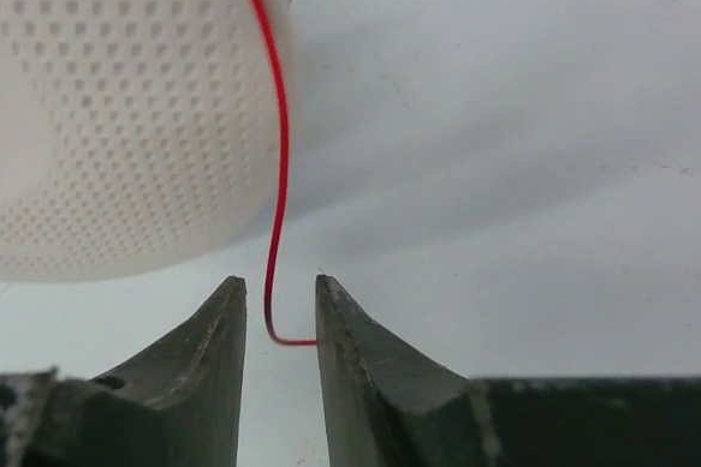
For the white perforated disc located at (24,105), what's the left/right correction for the gripper?
1: right 54 millimetres 2: left 54 millimetres
=> 2
How far does the arm still need to advance before the fingertips are even with the white perforated disc located at (24,105), in mm? No need to be exact.
=> 8 millimetres
